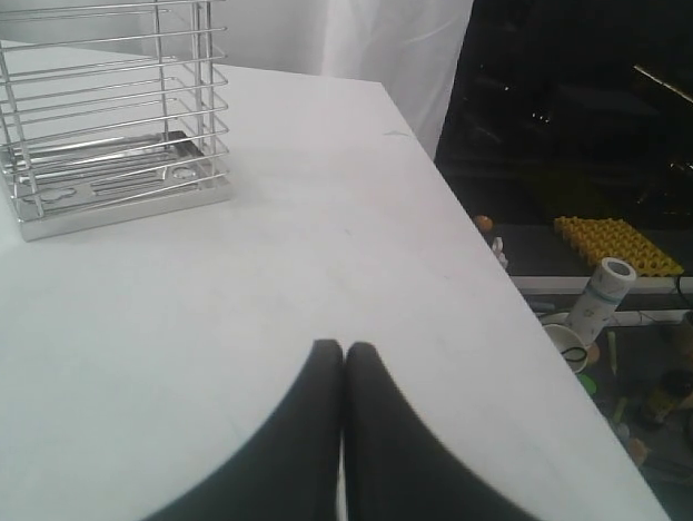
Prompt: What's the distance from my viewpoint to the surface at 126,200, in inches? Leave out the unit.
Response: 16.3

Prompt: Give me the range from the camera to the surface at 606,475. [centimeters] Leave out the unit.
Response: 28.5

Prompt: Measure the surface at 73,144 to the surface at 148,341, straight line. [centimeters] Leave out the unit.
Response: 23.7

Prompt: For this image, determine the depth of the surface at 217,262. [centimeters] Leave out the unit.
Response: 39.0

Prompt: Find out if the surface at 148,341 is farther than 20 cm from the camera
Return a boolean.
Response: True

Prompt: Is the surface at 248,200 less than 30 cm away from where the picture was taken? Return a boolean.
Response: False

